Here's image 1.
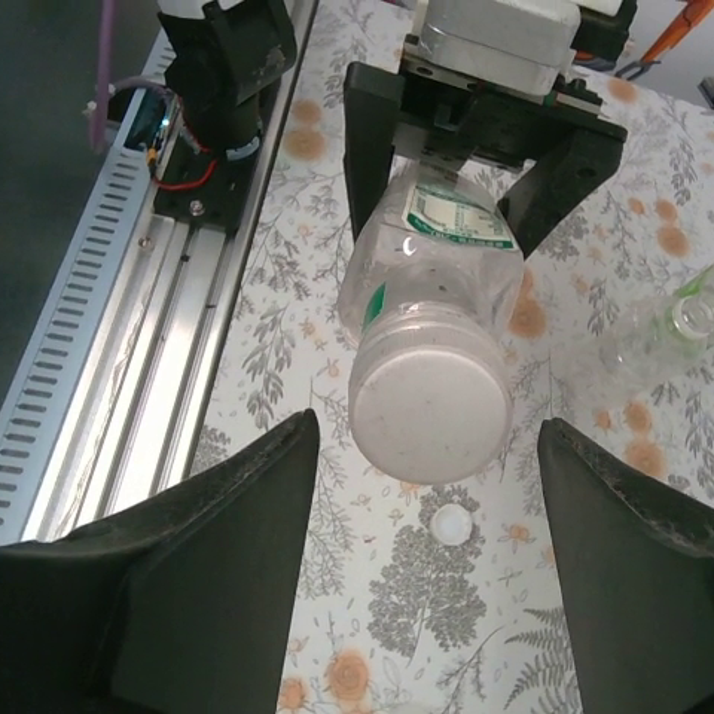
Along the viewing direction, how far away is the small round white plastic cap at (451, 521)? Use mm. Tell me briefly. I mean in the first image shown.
The small round white plastic cap at (451, 521) appears at a camera distance of 459 millimetres.
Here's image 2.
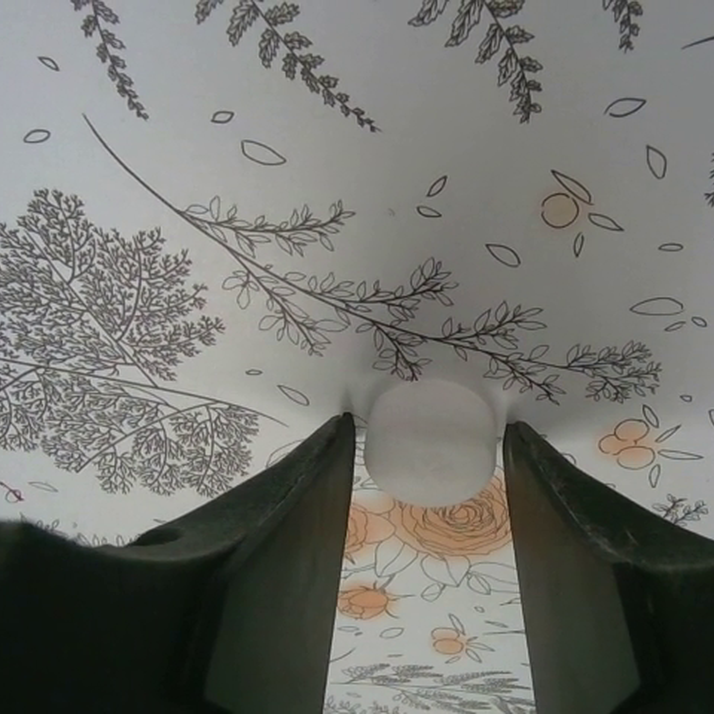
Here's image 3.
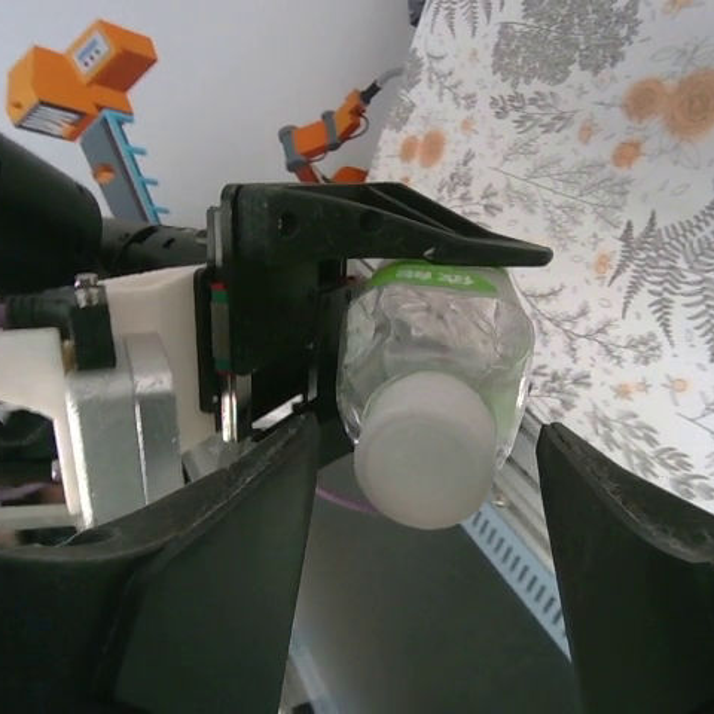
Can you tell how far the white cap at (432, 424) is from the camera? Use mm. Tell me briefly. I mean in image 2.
The range from the camera to the white cap at (432, 424) is 140 millimetres.
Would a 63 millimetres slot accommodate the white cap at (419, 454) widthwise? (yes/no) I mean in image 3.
yes
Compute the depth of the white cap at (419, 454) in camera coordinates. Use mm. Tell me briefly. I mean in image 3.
The white cap at (419, 454) appears at a camera distance of 127 millimetres.
